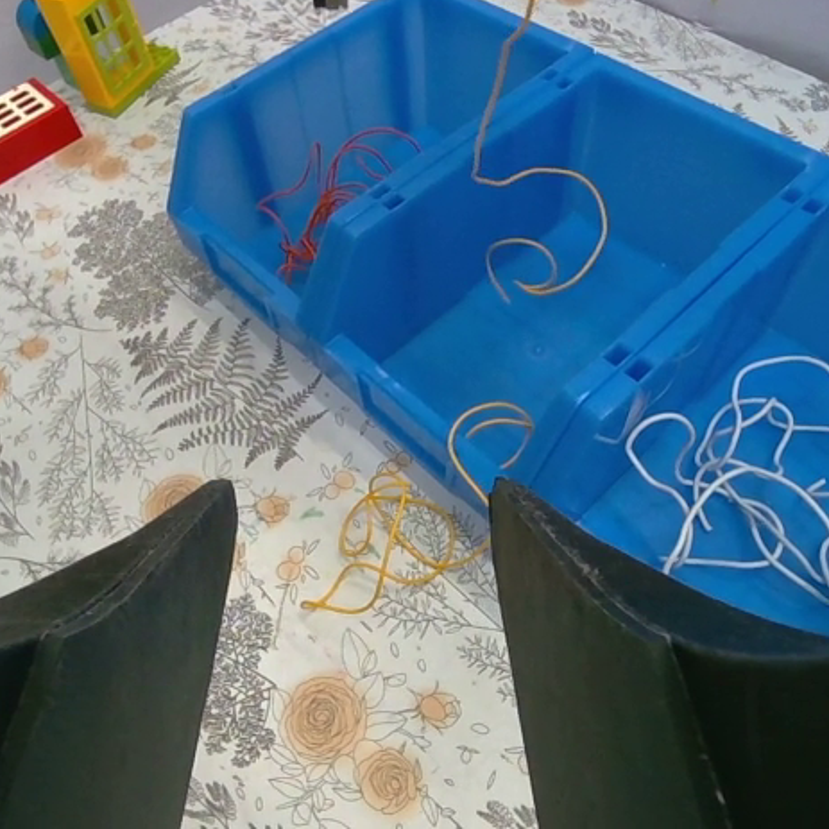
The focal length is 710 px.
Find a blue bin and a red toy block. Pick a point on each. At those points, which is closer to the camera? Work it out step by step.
Blue bin: at (409, 314), depth ~ 43.3 cm
Red toy block: at (27, 122), depth ~ 57.8 cm
Depths: 43.3 < 57.8
Closer to the camera: blue bin
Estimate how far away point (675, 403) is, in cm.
37.5
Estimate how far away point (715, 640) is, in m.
0.066
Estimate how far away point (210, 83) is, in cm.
63.7
